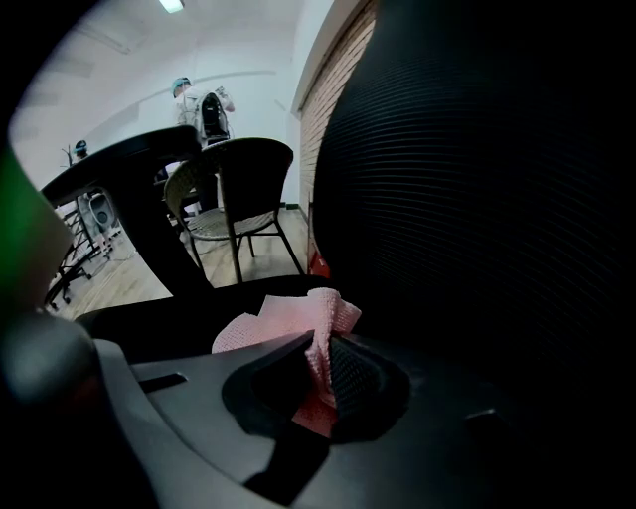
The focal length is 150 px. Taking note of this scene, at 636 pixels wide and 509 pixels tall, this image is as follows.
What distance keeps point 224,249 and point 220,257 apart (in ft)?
0.534

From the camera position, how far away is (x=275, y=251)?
130.6 cm

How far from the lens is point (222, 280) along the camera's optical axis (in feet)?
2.994

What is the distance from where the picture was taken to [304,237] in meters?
1.594

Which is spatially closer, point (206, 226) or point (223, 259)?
point (206, 226)

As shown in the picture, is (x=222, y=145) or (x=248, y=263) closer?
(x=222, y=145)

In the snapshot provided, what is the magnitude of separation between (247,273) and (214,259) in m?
0.400

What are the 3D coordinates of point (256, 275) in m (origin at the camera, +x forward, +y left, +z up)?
(0.998, 0.449, -0.148)

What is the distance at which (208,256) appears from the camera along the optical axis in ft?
3.749

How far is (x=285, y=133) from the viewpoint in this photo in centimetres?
196.6

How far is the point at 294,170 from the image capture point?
88.24 inches

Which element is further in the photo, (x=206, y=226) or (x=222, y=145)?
(x=206, y=226)

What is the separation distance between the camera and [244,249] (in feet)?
4.240

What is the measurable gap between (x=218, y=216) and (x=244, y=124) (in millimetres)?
2232

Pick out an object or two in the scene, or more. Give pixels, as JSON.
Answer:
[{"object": "pink cloth", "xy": [283, 319]}, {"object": "mesh backrest", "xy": [476, 199]}]

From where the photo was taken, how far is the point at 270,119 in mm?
1823

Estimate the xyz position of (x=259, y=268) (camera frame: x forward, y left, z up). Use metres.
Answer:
(1.064, 0.453, -0.105)

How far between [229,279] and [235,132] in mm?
2400
